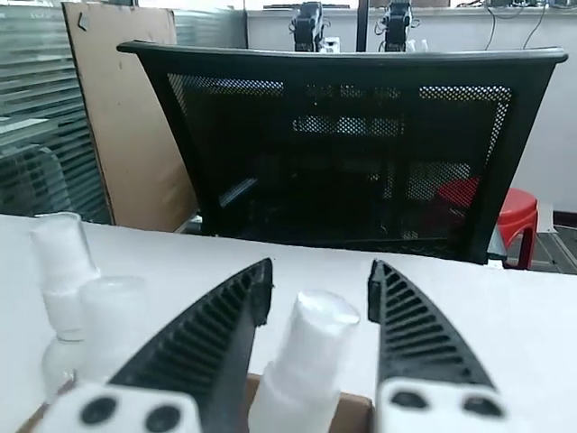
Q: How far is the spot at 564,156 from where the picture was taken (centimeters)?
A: 169.1 cm
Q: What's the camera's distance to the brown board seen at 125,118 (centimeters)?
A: 96.2 cm
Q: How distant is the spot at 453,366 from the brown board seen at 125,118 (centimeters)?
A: 99.6 cm
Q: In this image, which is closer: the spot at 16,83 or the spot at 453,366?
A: the spot at 453,366
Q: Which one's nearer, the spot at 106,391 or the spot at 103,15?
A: the spot at 106,391
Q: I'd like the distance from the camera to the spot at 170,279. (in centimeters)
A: 41.4 cm
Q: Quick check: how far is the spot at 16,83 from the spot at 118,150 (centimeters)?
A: 23.8 cm
